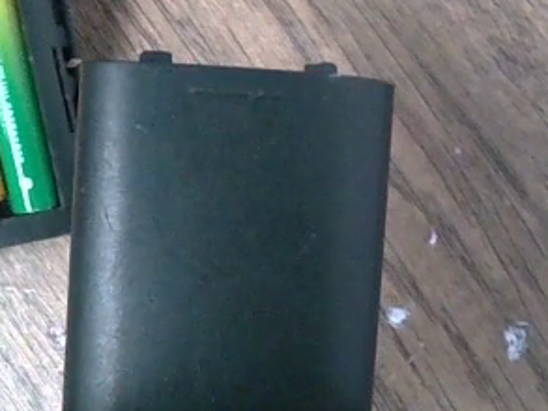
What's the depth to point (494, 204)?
Around 5.9 inches.
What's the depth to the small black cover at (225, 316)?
Around 3.4 inches.
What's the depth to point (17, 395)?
Around 6.0 inches.
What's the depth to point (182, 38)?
Around 6.2 inches.
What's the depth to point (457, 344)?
Around 5.9 inches.
